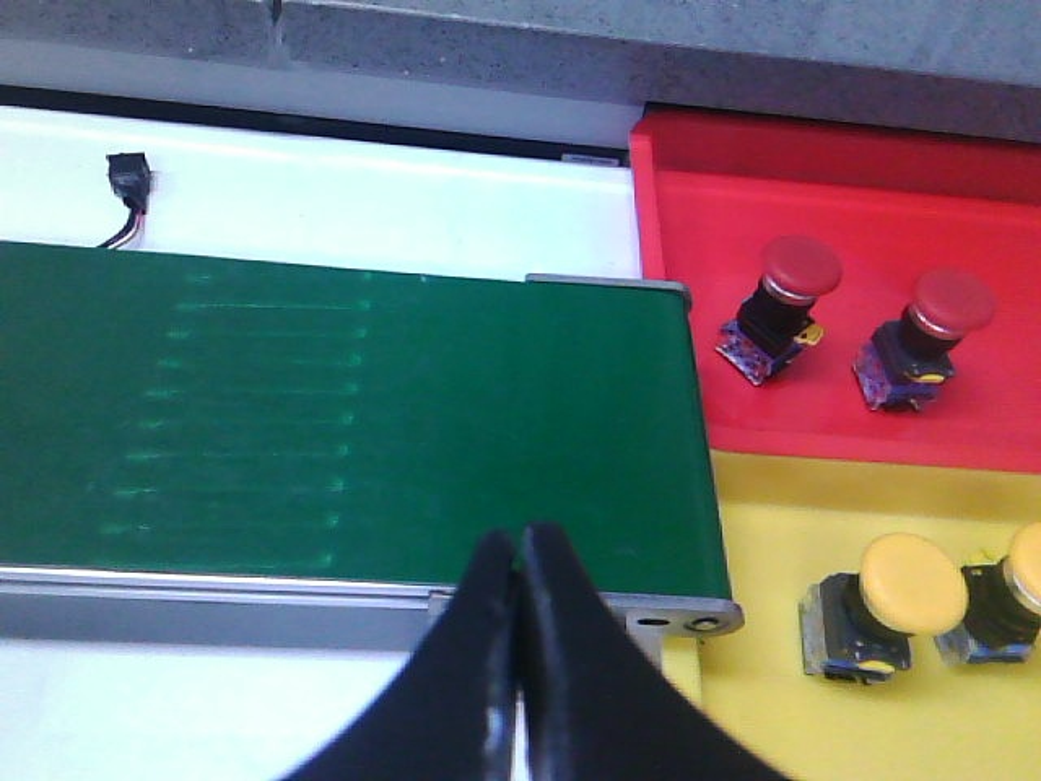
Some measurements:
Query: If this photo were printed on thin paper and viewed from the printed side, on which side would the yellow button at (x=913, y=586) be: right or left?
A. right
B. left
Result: A
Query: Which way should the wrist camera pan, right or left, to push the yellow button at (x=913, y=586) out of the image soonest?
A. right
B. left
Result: B
